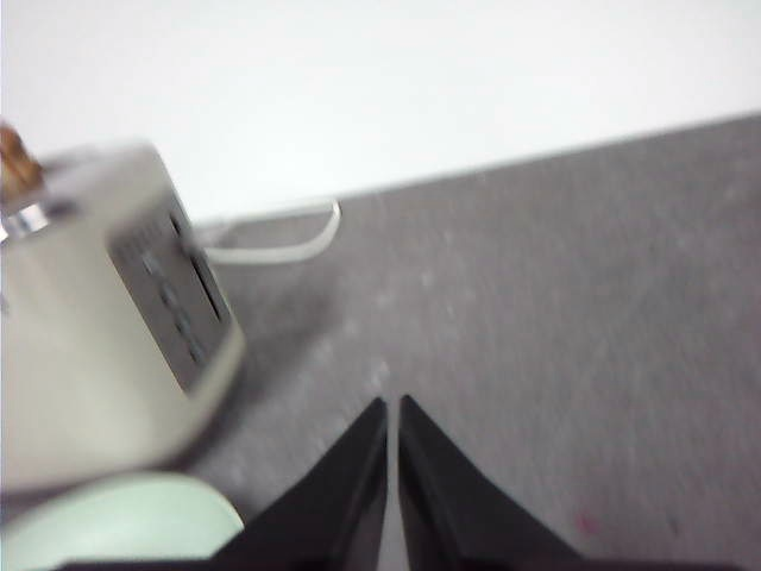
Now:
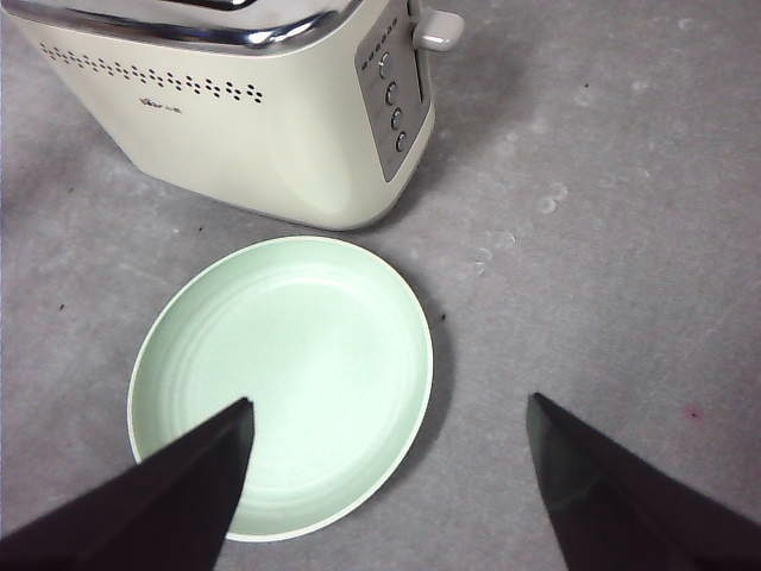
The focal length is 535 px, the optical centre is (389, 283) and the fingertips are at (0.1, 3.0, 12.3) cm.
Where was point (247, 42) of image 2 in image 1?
out of view
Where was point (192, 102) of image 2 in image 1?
out of view
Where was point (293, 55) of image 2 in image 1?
[37, 248]
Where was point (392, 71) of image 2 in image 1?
[164, 273]
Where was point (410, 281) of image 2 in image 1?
[233, 501]
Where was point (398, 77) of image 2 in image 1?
[175, 282]
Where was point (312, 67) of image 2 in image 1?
[61, 260]
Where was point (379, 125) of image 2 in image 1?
[158, 324]
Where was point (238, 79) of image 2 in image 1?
out of view
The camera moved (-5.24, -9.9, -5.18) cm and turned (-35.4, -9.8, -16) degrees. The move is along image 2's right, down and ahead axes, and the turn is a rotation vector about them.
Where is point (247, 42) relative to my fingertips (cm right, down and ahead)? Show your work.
In image 1: out of view, so can't triangulate
Depth ≈ 26.1 cm
Right of the camera = (x - centre x) * depth / focal length = (247 - 389) * 26.1 / 535 = -6.9 cm
Down from the camera = (y - centre y) * depth / focal length = (42 - 283) * 26.1 / 535 = -11.8 cm
Offset = (right, down, depth) - fingertips = (-6.9, -11.8, 26.1) - (0.1, 3.0, 12.3) = (-7.0, -14.8, 13.8) cm
Would closing now pinch that exact spot? no
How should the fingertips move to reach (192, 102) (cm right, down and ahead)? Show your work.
In image 1: out of view, so can't triangulate
Depth ≈ 31.7 cm
Right of the camera = (x - centre x) * depth / focal length = (192 - 389) * 31.7 / 535 = -11.7 cm
Down from the camera = (y - centre y) * depth / focal length = (102 - 283) * 31.7 / 535 = -10.7 cm
Offset = (right, down, depth) - fingertips = (-11.7, -10.7, 31.7) - (0.1, 3.0, 12.3) = (-11.8, -13.7, 19.4) cm
Would closing now pinch that exact spot? no
